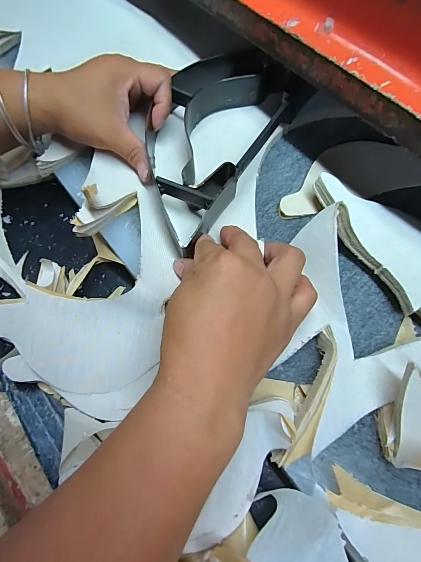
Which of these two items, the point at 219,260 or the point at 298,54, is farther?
the point at 298,54

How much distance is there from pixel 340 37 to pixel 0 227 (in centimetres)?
36.0

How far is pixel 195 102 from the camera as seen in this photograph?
12.18 inches

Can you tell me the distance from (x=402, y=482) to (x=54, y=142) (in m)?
0.419

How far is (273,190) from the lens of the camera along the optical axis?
0.303 metres

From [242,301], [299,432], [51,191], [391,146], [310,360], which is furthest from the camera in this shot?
[51,191]

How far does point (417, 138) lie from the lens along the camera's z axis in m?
0.216

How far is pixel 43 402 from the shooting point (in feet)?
0.789

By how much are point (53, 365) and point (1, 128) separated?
21.6cm

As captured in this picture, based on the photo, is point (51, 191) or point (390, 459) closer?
point (390, 459)

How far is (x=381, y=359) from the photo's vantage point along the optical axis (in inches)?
8.27

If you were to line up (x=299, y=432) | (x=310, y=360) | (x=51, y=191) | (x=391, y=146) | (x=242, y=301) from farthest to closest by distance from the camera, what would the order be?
(x=51, y=191)
(x=391, y=146)
(x=310, y=360)
(x=299, y=432)
(x=242, y=301)

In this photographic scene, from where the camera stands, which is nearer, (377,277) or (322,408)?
(322,408)

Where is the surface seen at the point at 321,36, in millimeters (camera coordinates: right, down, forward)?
(84, -184, 246)

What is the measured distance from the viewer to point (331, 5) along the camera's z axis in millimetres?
238

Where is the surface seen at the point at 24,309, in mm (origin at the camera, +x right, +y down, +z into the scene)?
(-146, 23, 235)

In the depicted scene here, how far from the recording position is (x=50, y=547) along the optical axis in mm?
126

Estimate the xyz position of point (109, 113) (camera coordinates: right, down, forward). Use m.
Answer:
(-0.090, -0.146, 0.280)

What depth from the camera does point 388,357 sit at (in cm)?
21.0

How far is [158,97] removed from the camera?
0.953ft

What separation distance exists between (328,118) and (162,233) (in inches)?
8.66

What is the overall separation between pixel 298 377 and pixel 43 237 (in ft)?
0.969

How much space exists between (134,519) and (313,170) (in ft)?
1.028
